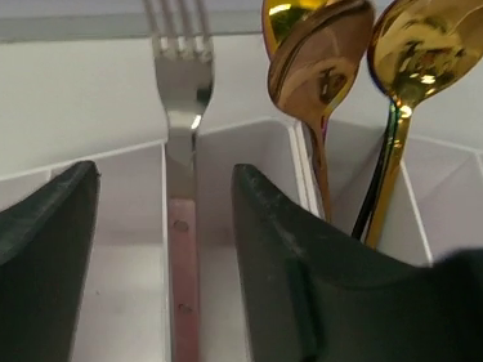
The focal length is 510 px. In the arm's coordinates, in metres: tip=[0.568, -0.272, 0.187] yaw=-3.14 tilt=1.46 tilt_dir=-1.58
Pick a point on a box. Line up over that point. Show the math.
Box: pixel (126, 244)
Going straight down, the gripper lands at: (150, 299)
Offset right in the picture ≈ -0.014 m
Offset up in the picture ≈ 0.030 m
Picture right, in the arm's axes = (cos(yaw), sin(yaw)) = (cos(-3.14), sin(-3.14)) = (-1.000, -0.002)
Picture up, in the arm's axes = (-sin(yaw), cos(yaw)) = (0.002, -1.000)
Move = offset right * picture right + offset up * picture up = -0.014 * (-1.000, -0.002) + 0.030 * (0.002, -1.000) = (0.014, -0.030) m
Target = tip + move = (0.568, -0.272) + (0.014, -0.030) = (0.582, -0.302) m
Length of the move = sqrt(0.014^2 + (-0.030)^2) = 0.033 m
Lined up already (within 0.02 m)? 0.033 >= 0.02, so no
